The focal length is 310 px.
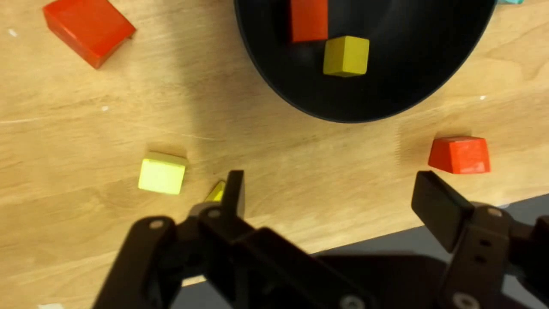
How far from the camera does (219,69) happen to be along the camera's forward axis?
0.259m

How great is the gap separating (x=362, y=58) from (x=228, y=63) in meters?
0.107

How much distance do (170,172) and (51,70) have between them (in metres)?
0.117

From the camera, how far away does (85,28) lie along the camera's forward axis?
203 mm

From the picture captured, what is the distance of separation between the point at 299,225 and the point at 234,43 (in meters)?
0.197

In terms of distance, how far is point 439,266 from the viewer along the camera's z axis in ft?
0.290

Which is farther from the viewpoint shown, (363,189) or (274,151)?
(363,189)

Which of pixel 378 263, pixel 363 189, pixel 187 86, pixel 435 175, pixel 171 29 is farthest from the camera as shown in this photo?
pixel 363 189

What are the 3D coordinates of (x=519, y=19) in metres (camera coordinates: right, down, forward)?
(0.218, -0.123, 0.283)

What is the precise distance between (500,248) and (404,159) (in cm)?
25.0

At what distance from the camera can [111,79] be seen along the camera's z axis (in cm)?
24.9

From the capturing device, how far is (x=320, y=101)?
23.3 cm

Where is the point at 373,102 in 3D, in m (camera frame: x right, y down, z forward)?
(0.074, -0.041, 0.238)

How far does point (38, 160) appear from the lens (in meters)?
0.268

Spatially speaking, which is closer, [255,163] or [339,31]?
[339,31]

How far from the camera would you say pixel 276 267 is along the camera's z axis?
8.1cm

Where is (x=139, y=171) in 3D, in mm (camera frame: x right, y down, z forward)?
(-125, 14, 287)

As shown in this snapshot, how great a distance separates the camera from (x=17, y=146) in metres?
0.261

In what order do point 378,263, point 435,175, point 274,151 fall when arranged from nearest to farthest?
point 378,263, point 435,175, point 274,151

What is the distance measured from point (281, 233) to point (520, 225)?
0.813 ft

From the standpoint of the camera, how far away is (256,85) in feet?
0.883

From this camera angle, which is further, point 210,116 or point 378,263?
point 210,116

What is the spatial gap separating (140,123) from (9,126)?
100 millimetres
